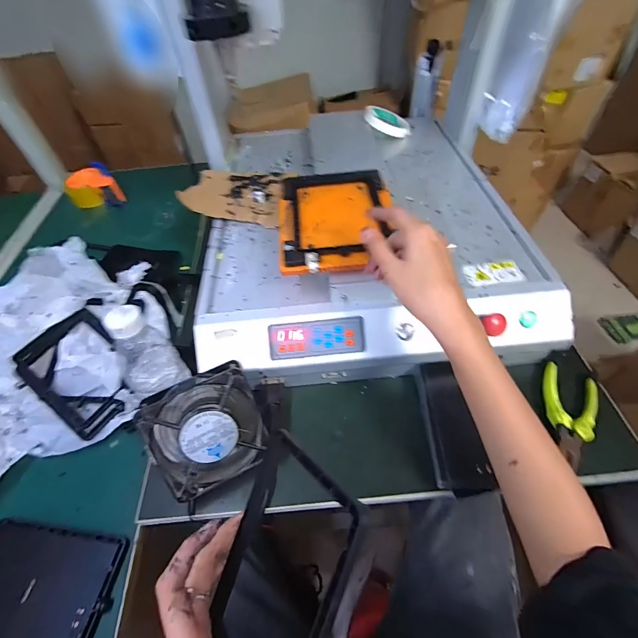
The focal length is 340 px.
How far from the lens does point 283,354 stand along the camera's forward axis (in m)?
0.414

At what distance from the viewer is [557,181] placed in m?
2.046

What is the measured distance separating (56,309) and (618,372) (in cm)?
136.0

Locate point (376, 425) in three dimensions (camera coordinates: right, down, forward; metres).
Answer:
(0.076, 0.140, 0.448)

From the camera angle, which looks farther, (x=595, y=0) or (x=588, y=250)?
(x=588, y=250)

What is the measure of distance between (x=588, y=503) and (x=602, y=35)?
1930mm

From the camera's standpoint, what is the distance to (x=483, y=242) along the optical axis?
1.566 feet

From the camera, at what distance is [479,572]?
0.424m

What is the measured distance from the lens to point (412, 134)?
686 mm

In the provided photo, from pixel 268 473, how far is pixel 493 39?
72.2 cm

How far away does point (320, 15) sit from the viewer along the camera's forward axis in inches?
68.56

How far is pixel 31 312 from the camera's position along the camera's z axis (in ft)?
1.659

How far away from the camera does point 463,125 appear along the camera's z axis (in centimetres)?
63.5

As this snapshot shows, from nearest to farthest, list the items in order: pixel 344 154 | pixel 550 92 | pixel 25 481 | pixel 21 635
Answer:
pixel 21 635, pixel 25 481, pixel 344 154, pixel 550 92

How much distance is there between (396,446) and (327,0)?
2.145 meters

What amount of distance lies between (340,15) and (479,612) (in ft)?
7.571

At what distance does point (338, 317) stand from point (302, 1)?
6.644 feet

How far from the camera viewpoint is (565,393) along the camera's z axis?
464mm

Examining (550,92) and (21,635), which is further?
(550,92)

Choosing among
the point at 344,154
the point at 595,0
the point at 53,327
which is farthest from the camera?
the point at 595,0

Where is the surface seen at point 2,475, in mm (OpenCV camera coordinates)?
(-398, 197, 429)

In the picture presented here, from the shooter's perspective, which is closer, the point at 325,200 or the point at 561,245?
the point at 325,200

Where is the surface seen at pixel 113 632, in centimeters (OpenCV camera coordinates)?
(-20.5, 31.4, 34.1)
